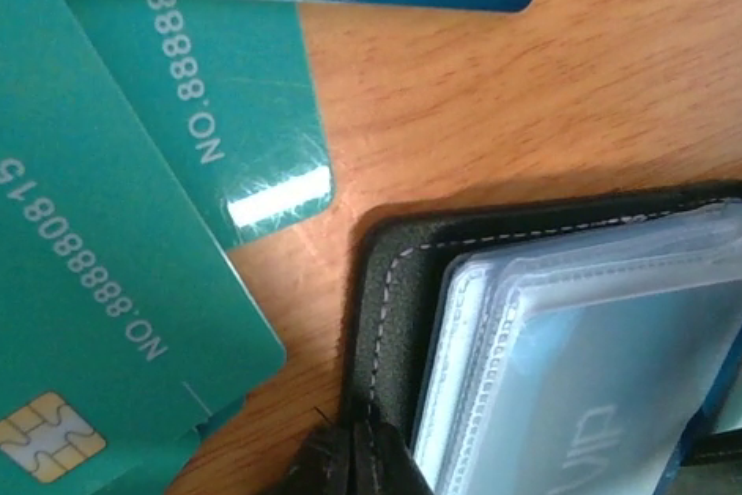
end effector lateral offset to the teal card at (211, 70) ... 1.4 cm to the left
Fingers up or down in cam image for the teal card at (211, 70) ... up
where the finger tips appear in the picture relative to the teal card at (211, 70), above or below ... below
